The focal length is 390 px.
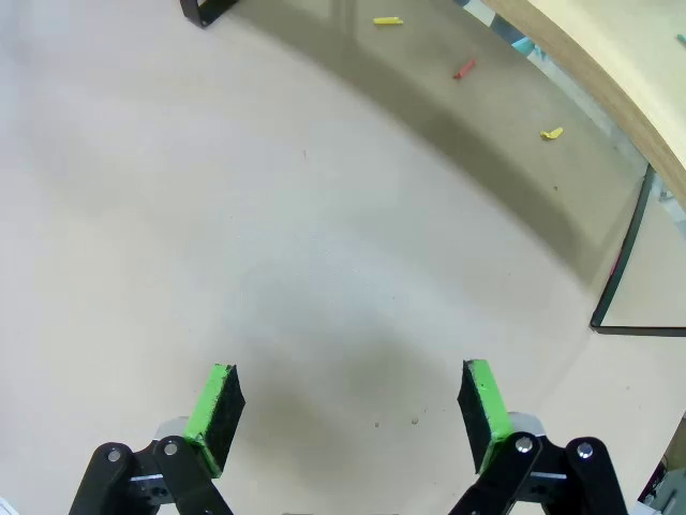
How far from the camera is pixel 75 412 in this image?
0.216 metres

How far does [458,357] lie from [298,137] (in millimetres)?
185

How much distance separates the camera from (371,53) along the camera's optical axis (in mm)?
266

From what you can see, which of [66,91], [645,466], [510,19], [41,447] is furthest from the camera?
[645,466]

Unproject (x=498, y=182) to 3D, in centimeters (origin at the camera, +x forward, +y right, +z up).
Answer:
(26.9, 11.6, 6.1)

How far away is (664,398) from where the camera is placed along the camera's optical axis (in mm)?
276

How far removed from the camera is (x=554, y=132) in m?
0.280

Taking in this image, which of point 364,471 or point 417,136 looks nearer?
point 364,471

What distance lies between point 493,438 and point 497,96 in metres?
0.274

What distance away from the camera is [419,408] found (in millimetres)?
247

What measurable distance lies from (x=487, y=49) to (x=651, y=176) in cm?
20.8

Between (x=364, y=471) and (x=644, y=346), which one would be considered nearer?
(x=364, y=471)

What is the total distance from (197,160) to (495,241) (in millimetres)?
216

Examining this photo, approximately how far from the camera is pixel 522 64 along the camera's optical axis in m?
0.285

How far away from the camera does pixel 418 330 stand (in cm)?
25.1

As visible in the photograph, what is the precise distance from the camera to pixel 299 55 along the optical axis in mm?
259

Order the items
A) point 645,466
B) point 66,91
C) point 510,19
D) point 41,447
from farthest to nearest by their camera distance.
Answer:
1. point 645,466
2. point 66,91
3. point 41,447
4. point 510,19

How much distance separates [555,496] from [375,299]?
0.180 m

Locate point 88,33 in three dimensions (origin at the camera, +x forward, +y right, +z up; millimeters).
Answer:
(239, -219, 198)

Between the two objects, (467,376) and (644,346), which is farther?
(644,346)

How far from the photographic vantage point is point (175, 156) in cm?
24.2

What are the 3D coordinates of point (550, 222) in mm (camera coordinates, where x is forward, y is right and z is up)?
(272, 161, 33)

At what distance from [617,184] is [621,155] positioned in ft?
0.110
